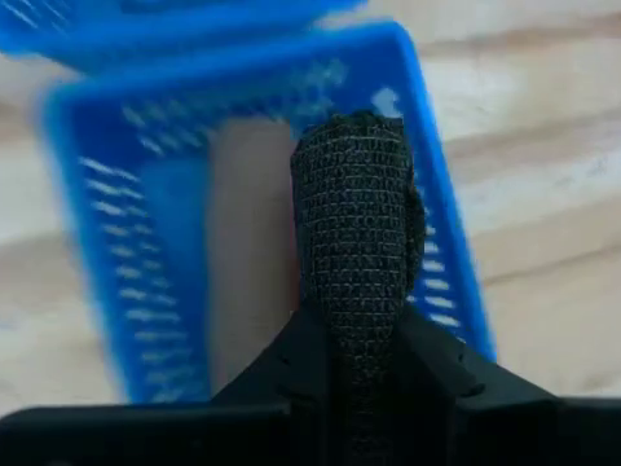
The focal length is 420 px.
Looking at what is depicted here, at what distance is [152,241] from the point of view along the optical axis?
7.24 inches

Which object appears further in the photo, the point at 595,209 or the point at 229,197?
the point at 595,209

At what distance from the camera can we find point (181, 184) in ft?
0.617

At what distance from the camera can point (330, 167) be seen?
0.103 metres

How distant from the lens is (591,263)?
22.7 centimetres

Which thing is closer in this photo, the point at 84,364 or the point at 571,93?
the point at 84,364

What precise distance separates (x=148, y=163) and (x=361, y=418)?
14.5 cm

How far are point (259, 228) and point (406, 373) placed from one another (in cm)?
9.8

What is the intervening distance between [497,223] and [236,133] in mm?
140

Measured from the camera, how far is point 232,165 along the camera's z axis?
16.7 centimetres

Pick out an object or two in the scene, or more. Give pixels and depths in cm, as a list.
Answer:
- blue plastic basket (155, 246): 18.5 cm

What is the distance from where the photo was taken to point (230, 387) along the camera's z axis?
0.062m

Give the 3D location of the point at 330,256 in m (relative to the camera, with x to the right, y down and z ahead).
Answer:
(0.005, 0.006, 0.098)

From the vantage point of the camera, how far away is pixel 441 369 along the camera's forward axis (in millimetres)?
66

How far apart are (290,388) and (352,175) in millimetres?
56

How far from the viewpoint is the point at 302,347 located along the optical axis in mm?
75

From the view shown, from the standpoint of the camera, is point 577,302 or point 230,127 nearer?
point 230,127

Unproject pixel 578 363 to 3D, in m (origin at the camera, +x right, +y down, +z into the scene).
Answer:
(0.147, 0.071, 0.225)
